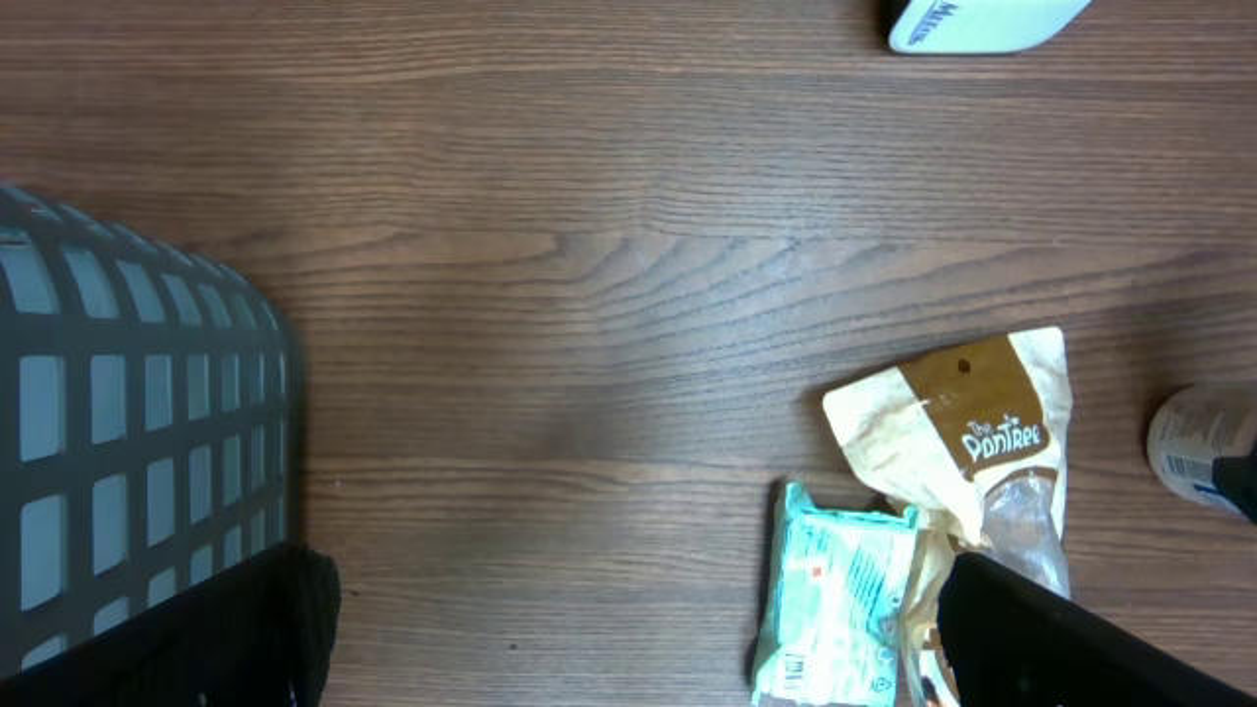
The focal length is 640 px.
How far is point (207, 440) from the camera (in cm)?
23.0
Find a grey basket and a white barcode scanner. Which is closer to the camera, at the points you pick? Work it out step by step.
Grey basket: at (150, 352), depth ≈ 19.7 cm
White barcode scanner: at (971, 36), depth ≈ 32.6 cm
Comparison: 19.7 < 32.6
Closer: grey basket
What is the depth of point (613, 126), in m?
0.344
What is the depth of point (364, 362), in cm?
34.3
